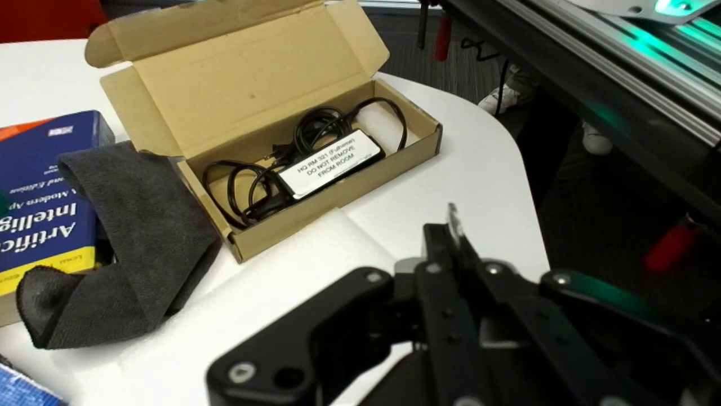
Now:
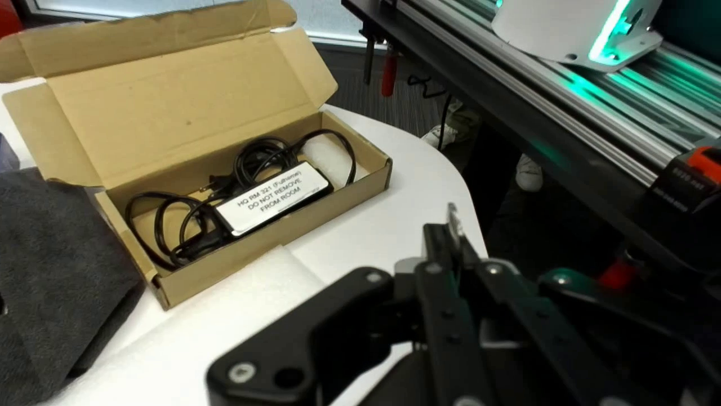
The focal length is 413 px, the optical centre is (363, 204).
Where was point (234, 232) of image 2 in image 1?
[295, 196]
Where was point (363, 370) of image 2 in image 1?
on the gripper
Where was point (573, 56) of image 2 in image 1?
[637, 9]
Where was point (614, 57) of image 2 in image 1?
[685, 7]
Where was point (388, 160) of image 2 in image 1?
[439, 126]
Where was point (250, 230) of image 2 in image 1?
[309, 194]
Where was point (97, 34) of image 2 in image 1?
[172, 18]
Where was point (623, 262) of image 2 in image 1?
[683, 226]
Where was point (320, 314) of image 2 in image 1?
on the gripper
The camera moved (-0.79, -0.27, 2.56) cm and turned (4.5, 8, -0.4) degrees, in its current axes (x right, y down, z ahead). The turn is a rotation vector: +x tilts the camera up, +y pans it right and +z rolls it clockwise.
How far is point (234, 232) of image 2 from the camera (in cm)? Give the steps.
In image 1: (295, 196)
Lens distortion: small
Without the rotation = (295, 196) rotated by (-4.5, -8, 0.4) degrees = (234, 228)
Disparity in y = 228 − 232 = -4 px, too small to triangulate
Depth ≈ 37.1 cm
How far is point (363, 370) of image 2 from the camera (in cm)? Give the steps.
In image 1: it moves with the camera, so can't triangulate
Depth ≈ 11.7 cm
